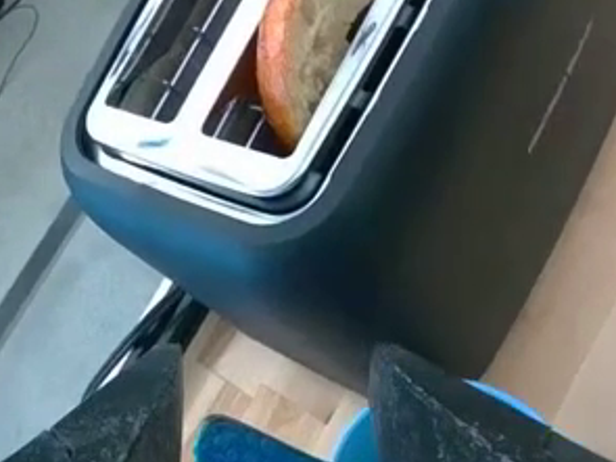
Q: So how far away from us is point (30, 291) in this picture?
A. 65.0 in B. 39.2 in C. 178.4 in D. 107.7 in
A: A.
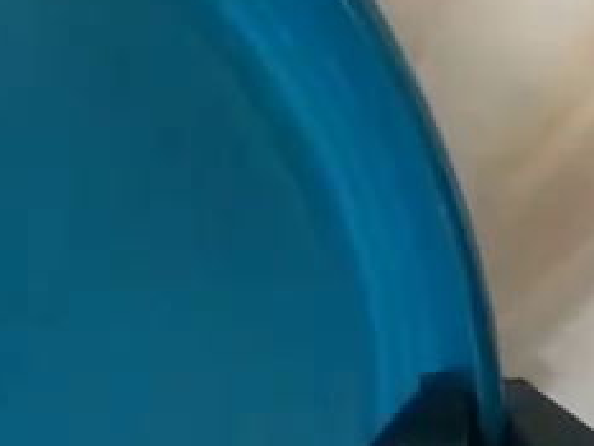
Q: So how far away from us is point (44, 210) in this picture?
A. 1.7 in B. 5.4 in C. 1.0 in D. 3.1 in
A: B.
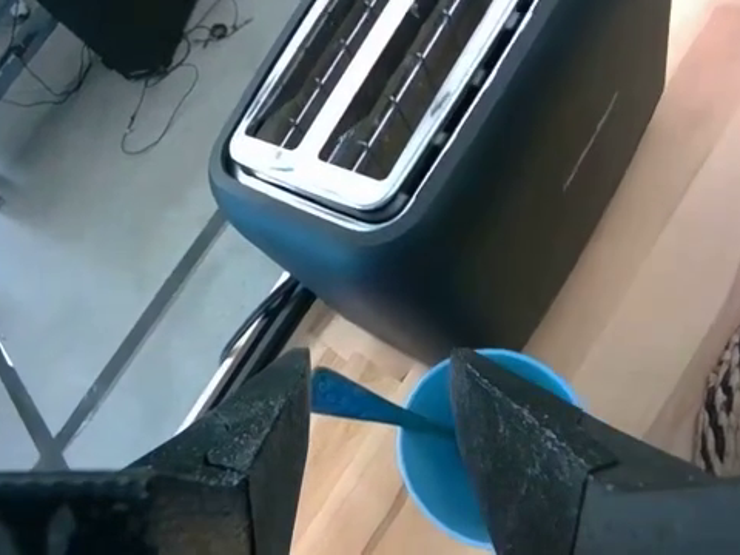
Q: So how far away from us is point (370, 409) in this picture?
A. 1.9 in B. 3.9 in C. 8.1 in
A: C.
